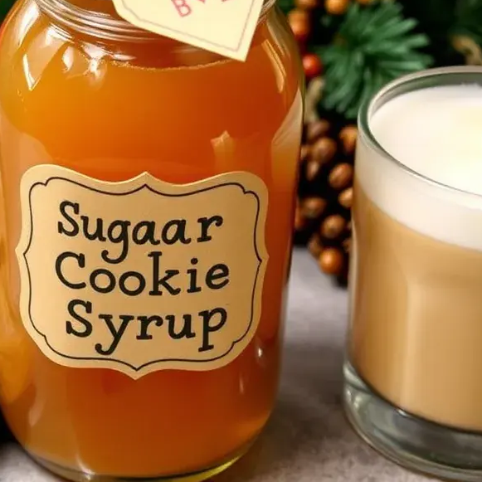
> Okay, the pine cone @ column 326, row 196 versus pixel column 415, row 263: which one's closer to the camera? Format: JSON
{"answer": "pixel column 415, row 263"}
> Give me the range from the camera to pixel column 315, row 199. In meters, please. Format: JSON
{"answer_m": 0.699}
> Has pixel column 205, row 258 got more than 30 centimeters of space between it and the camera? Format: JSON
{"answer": true}
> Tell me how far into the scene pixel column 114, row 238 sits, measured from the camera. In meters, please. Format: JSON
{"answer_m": 0.561}
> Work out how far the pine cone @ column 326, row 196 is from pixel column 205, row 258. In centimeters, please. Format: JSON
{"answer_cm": 14.9}
